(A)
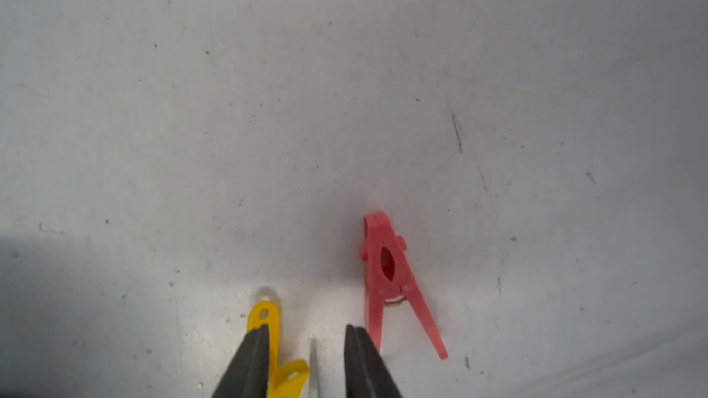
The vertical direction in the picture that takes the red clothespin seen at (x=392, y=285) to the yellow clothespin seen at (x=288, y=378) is down.
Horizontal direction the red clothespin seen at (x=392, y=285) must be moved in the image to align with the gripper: left.
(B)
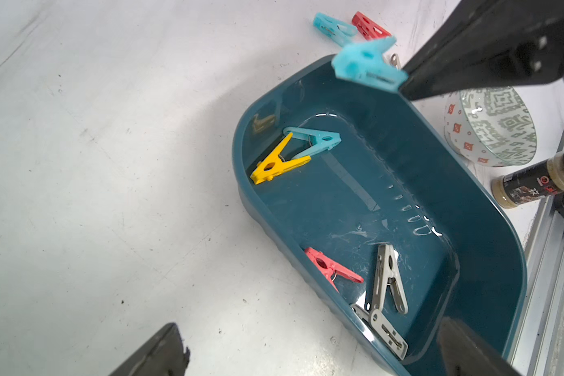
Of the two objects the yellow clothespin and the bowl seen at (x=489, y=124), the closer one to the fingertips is the yellow clothespin.
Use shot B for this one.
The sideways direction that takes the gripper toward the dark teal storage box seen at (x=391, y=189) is right.
